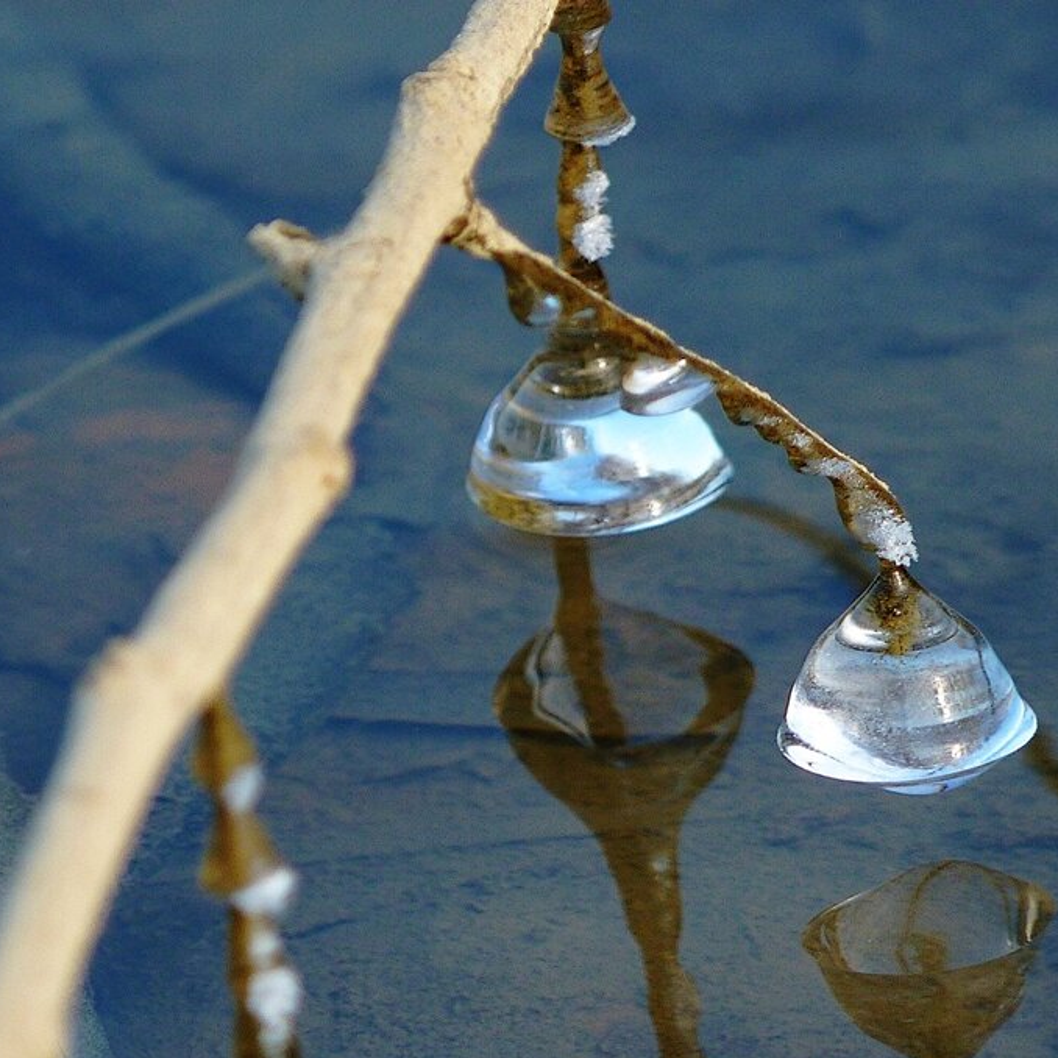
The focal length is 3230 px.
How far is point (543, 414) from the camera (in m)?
0.506
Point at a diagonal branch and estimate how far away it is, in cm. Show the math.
Location: (732, 390)
Edges: (465, 214), (912, 532)
Apparent span = √((912 − 465)² + (532 − 214)²) = 549 px
Real span ≈ 6.9 cm
Distance from the camera = focal length × real span ÷ apparent span = 3230 × 6.9 ÷ 549 = 40.6 cm
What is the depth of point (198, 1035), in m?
0.429
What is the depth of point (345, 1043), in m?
0.425
